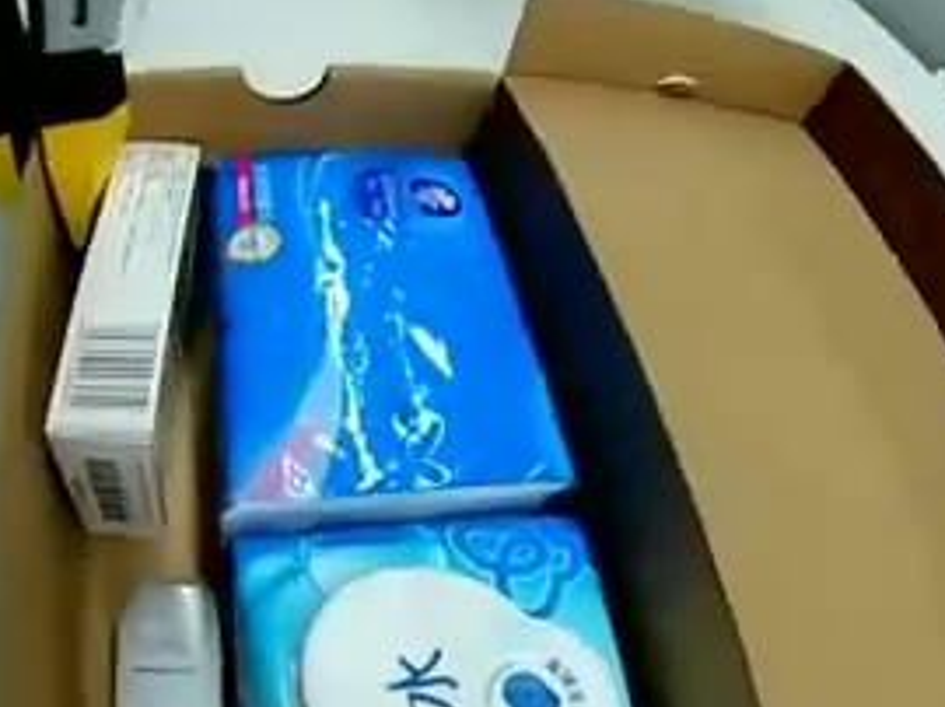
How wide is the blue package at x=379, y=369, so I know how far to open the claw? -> I'd say 3.5 inches.
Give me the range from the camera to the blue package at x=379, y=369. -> Close to 8.1 inches.
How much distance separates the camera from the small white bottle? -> It's 7.5 inches away.
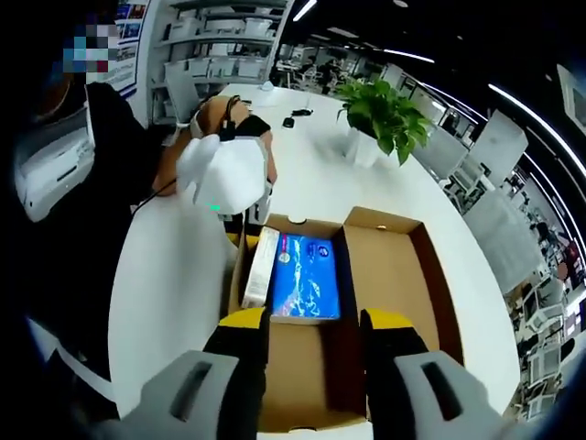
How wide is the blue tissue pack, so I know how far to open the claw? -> I'd say 3.7 inches.
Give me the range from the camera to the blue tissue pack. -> Close to 11.1 inches.
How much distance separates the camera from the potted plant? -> It's 19.7 inches away.
